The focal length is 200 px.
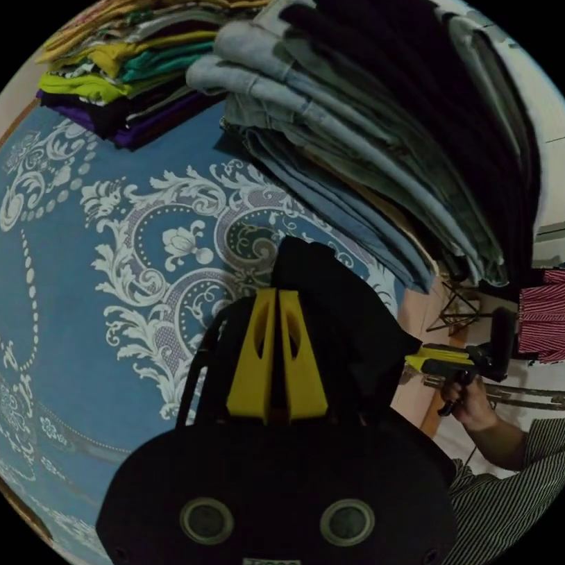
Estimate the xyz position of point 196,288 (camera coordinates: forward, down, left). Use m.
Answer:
(0.211, 0.006, 0.099)

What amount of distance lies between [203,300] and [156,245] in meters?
0.087

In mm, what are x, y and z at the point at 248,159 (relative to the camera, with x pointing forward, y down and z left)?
(263, -188, 49)

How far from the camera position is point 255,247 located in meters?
0.243

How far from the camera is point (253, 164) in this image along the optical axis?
10.37 inches

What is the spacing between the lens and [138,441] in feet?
0.495

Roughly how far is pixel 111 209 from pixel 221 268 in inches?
6.68

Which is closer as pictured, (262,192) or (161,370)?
(161,370)

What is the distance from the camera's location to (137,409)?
0.529ft

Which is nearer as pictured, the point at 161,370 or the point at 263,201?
the point at 161,370

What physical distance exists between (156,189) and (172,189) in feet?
0.072

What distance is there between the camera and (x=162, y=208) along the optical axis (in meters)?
0.208

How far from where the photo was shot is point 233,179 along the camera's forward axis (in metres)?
0.249

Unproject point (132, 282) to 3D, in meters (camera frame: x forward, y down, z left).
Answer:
(0.184, -0.003, 0.170)

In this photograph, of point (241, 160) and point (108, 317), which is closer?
point (108, 317)

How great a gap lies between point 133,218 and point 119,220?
0.019 meters

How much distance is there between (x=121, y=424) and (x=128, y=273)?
0.623ft

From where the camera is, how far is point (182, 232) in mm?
213

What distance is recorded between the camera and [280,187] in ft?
0.889

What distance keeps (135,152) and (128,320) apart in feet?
0.785

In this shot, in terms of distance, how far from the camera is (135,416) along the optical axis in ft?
0.517
